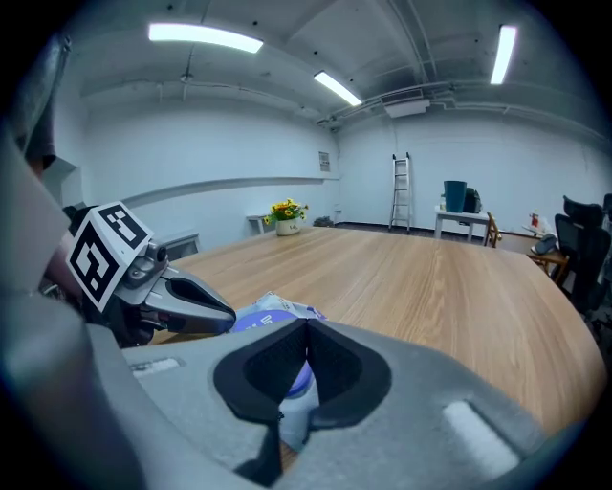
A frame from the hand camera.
Query: Which of these is closer to the viewer: the spot at pixel x=346, y=207 or the spot at pixel x=196, y=311?
Result: The spot at pixel x=196, y=311.
Query: Going by depth from the camera, is the spot at pixel x=354, y=134 the nearer one relative to the spot at pixel x=396, y=333?
Result: No.
Query: Does the spot at pixel x=265, y=303 lie beyond 0.1 meters of the camera?
Result: Yes.
Query: the depth at the spot at pixel x=324, y=145?
Result: 3.38 meters.
